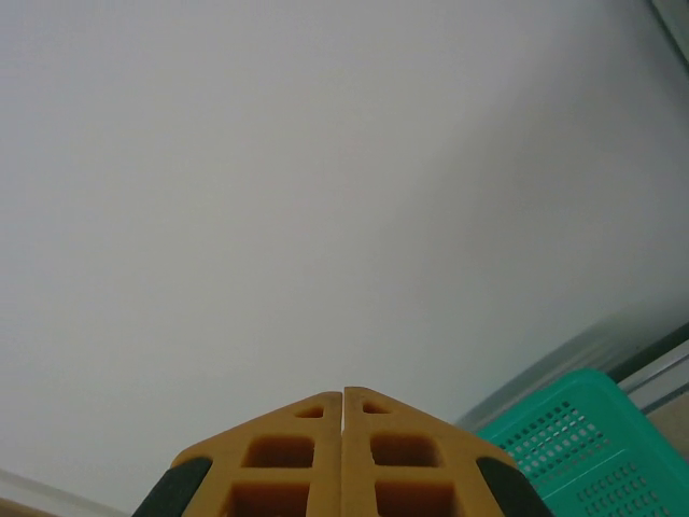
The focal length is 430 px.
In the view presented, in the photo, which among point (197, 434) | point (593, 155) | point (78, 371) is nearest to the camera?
point (593, 155)

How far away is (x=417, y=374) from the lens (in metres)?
0.543

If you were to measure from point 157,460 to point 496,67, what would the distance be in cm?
65.8

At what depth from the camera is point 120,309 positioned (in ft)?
1.533

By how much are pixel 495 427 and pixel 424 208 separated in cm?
26.0

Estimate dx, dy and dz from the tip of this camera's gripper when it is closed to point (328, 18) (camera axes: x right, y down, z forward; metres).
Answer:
(-0.011, -0.222, 0.241)

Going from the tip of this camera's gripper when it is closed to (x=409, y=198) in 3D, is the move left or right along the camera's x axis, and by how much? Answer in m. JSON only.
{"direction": "right", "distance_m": 0.066}

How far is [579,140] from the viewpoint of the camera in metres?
0.394

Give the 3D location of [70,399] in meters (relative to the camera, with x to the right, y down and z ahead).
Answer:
(-0.347, 0.183, 0.537)

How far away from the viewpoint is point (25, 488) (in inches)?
24.91

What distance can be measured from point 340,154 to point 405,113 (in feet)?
0.222

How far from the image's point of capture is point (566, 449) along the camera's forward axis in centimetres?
46.3

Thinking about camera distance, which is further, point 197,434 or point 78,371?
point 197,434

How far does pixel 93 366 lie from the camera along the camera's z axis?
51.0cm

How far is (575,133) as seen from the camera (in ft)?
1.281

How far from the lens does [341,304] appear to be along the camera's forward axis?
479 millimetres

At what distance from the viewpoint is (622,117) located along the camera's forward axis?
38.6 cm

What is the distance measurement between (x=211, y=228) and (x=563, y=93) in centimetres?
34.9

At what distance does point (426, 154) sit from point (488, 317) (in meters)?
0.219

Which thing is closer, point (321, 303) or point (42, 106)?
point (42, 106)

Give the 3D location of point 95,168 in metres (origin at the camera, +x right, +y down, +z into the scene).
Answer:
(-0.224, -0.079, 0.383)

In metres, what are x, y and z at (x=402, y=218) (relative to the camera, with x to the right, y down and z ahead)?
(0.060, -0.038, 0.427)

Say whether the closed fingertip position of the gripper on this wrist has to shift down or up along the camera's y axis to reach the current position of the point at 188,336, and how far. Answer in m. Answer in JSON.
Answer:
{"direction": "down", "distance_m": 0.060}

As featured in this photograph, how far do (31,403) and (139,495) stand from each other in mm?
233

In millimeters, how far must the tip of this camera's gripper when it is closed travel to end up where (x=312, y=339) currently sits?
417

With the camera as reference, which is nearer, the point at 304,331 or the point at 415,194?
the point at 415,194

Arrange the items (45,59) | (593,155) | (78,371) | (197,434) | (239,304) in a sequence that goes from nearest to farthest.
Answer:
(45,59) → (593,155) → (239,304) → (78,371) → (197,434)
